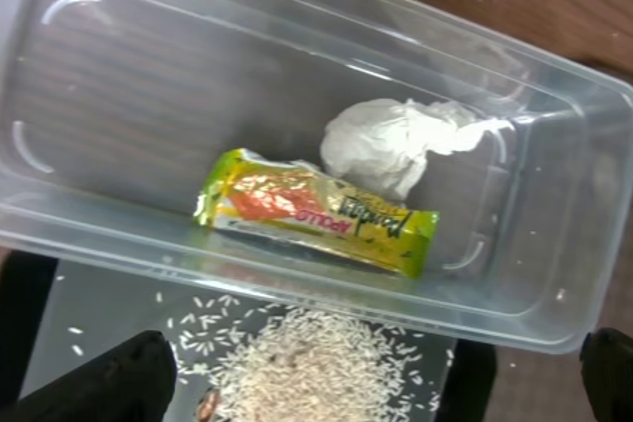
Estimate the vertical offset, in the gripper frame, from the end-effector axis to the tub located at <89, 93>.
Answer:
0.4 inches up
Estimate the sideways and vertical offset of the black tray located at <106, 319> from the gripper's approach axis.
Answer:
6.1 inches left, 4.3 inches down
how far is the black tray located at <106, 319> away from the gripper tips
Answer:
9.2 inches
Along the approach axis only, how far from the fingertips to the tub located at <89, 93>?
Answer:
7.2 inches
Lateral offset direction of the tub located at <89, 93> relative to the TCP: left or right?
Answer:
left
